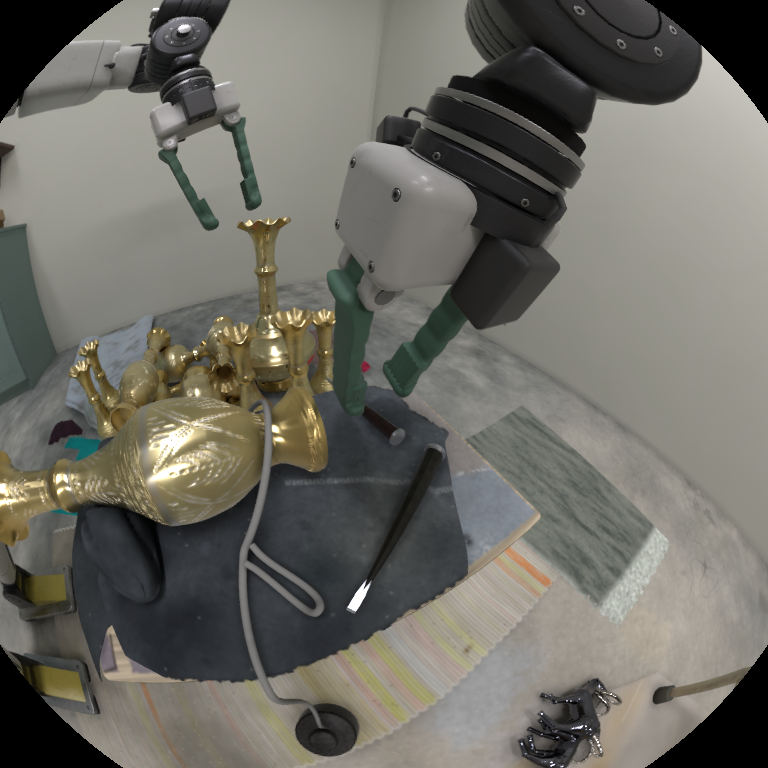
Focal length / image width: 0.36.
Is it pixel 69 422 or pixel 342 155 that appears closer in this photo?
pixel 69 422

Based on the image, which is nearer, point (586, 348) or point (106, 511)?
point (106, 511)

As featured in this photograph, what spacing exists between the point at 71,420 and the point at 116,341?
2.015ft

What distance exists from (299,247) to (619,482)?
1.88 meters

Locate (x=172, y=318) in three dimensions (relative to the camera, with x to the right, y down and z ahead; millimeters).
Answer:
(-1114, -345, 1153)

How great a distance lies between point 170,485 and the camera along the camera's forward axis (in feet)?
0.35

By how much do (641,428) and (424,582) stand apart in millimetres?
1021

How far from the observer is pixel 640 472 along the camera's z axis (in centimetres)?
56.2

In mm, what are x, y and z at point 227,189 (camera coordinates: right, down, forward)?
(-834, -1037, 1074)

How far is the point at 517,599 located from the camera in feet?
1.11

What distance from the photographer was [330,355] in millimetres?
566

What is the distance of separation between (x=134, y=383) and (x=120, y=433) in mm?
476

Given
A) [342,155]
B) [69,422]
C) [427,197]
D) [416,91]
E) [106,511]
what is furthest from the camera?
[342,155]

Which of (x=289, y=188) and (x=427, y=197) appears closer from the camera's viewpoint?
(x=427, y=197)

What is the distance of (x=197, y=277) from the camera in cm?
124.5

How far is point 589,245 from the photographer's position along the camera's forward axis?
67.2 centimetres

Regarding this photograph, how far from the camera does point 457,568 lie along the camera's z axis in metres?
0.14

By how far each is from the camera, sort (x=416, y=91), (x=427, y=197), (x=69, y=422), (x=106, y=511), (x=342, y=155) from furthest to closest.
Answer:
1. (x=342, y=155)
2. (x=416, y=91)
3. (x=69, y=422)
4. (x=106, y=511)
5. (x=427, y=197)

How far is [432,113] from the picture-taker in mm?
61

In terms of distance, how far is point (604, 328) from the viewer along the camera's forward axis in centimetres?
72.5

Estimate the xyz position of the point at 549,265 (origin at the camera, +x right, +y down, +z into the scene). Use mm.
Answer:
(60, -43, 83)

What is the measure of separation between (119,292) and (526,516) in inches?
72.29

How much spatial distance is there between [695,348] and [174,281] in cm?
225.6
